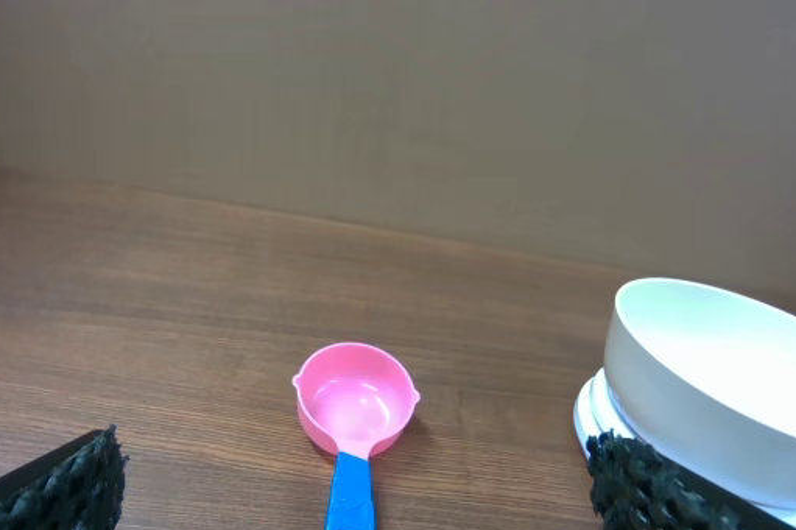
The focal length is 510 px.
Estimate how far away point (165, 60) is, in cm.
54.8
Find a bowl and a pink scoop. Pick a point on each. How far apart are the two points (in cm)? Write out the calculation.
Bowl: pixel (739, 382), depth ≈ 36.3 cm
Pink scoop: pixel (359, 396), depth ≈ 34.4 cm
Difference across the image ≈ 27.5 cm
Depth difference = 36.3 - 34.4 = 1.9 cm
Distance = √(difference across the image² + depth difference²) = √(27.5² + 1.9²) = 27.6 cm
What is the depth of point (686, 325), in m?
0.37
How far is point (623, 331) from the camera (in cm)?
29.8
